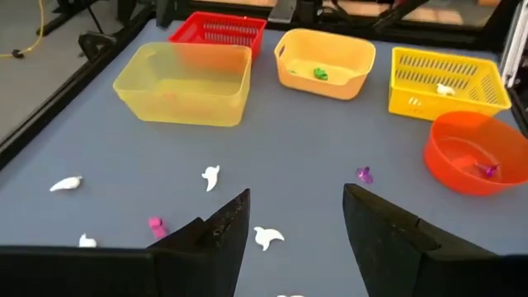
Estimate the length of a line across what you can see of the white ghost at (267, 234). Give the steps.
Real span ≈ 2.5 cm
Endpoints: (255, 241), (276, 230)
Apparent span = √((276 - 255)² + (241 - 230)²) = 24 px
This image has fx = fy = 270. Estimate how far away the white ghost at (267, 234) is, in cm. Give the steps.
Distance = focal length × real span / apparent span = 270 × 2.5 / 24 = 28.1 cm
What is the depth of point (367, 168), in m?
0.347
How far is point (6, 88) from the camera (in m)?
1.749
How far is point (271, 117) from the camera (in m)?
0.421
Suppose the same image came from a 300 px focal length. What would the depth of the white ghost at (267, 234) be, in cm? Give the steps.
Distance = focal length × real span / apparent span = 300 × 2.5 / 24 = 31.2 cm
